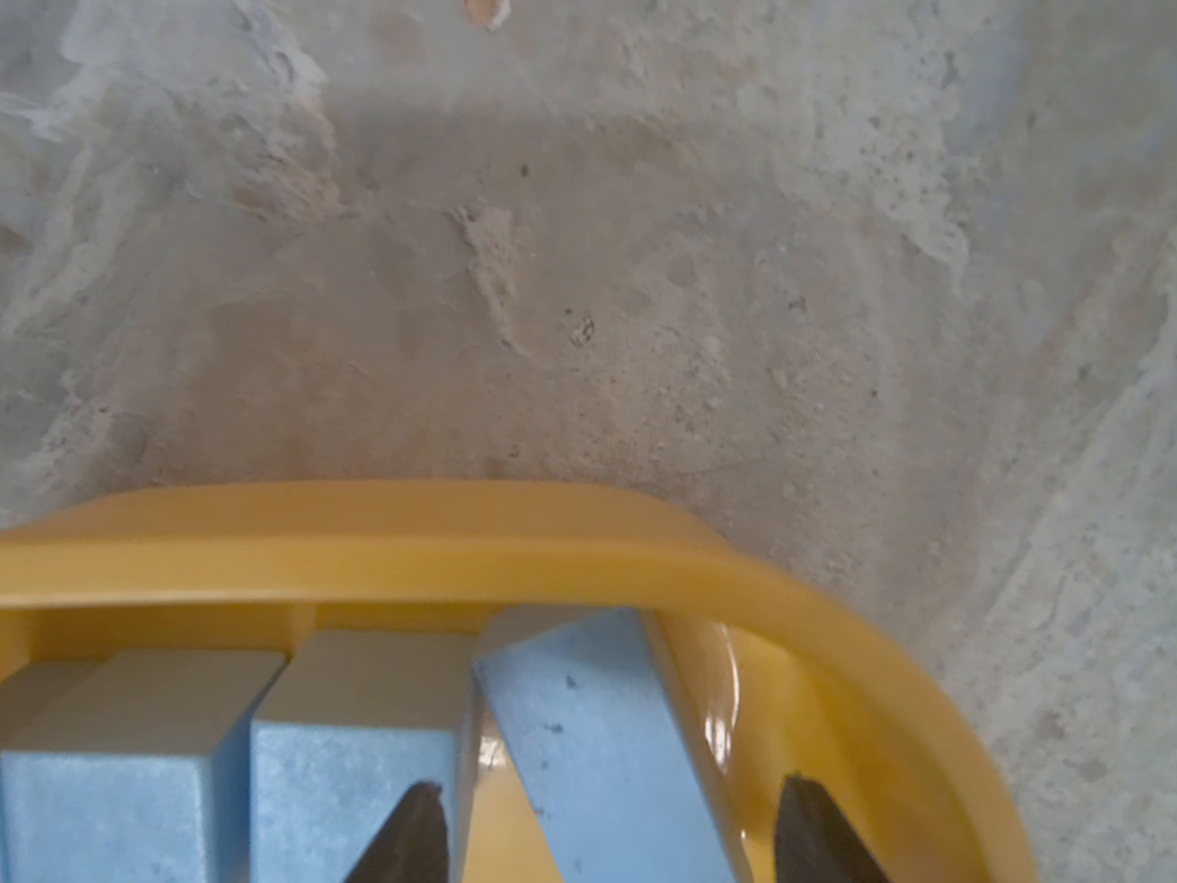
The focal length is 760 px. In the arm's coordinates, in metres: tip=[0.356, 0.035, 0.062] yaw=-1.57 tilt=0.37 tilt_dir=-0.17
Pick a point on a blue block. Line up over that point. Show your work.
Blue block: pixel (578, 682)
Spot straight below the gripper: (606, 711)
Error right in the picture ≈ -0.005 m
Error up in the picture ≈ 0.004 m
Picture right, in the arm's axes = (cos(yaw), sin(yaw)) = (cos(-1.57), sin(-1.57)) = (0.001, -1.000)
Picture up, in the arm's axes = (-sin(yaw), cos(yaw)) = (1.000, 0.001)
Move = error right * picture right + error up * picture up = -0.005 * (0.001, -1.000) + 0.004 * (1.000, 0.001) = (0.004, 0.005) m
Target = tip + move = (0.356, 0.035) + (0.004, 0.005) = (0.360, 0.040) m
Distance to move = sqrt(0.004^2 + 0.005^2) = 0.006 m
Already lined up (within 0.02 m)? 0.006 < 0.02, so yes
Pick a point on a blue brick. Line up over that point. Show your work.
Blue brick: pixel (127, 771)
Spot straight below the gripper: (606, 711)
Error right in the picture ≈ -0.068 m
Error up in the picture ≈ -0.003 m
Picture right, in the arm's axes = (cos(yaw), sin(yaw)) = (cos(-1.57), sin(-1.57)) = (0.001, -1.000)
Picture up, in the arm's axes = (-sin(yaw), cos(yaw)) = (1.000, 0.001)
Move = error right * picture right + error up * picture up = -0.068 * (0.001, -1.000) + (-0.003) * (1.000, 0.001) = (-0.003, 0.068) m
Target = tip + move = (0.356, 0.035) + (-0.003, 0.068) = (0.353, 0.103) m
Distance to move = sqrt((-0.003)^2 + 0.068^2) = 0.068 m
Already lined up (within 0.02 m)? 0.068 >= 0.02, so no
